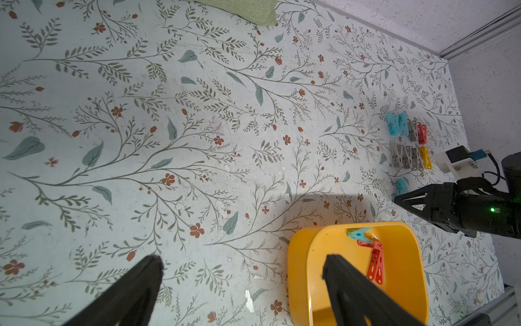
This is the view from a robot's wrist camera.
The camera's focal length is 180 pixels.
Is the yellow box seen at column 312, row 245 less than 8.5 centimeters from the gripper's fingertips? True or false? false
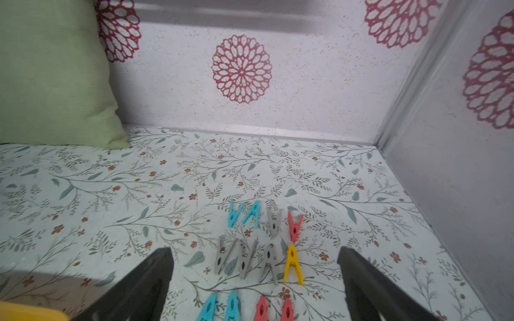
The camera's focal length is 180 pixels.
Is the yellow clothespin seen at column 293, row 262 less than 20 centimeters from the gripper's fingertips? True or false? false
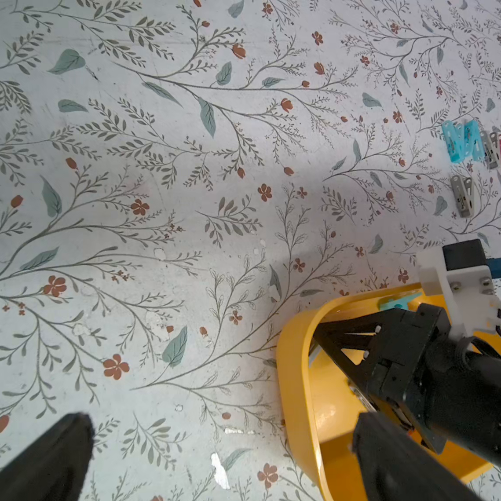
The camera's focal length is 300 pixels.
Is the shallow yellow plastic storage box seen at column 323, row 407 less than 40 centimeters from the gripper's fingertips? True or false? true
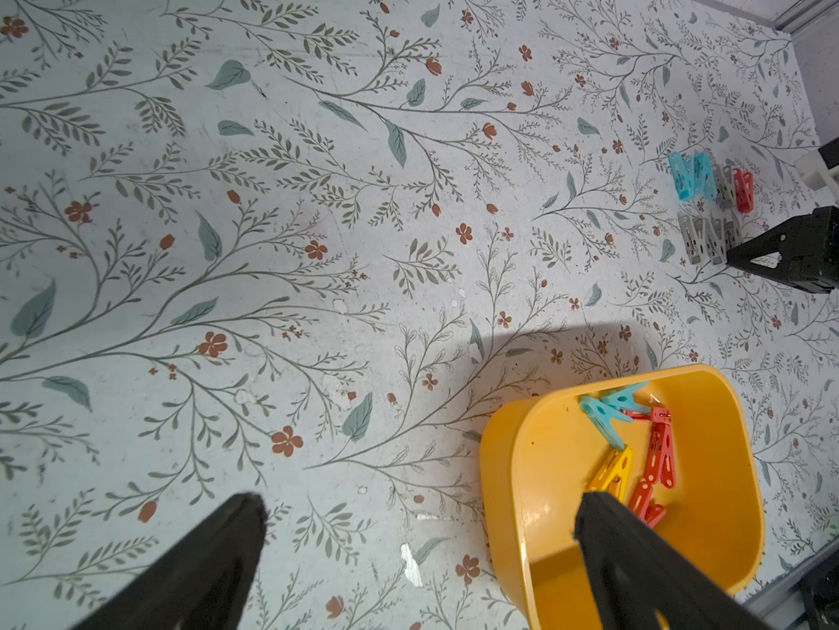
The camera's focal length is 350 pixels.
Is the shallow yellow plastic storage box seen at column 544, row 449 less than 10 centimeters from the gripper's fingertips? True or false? false
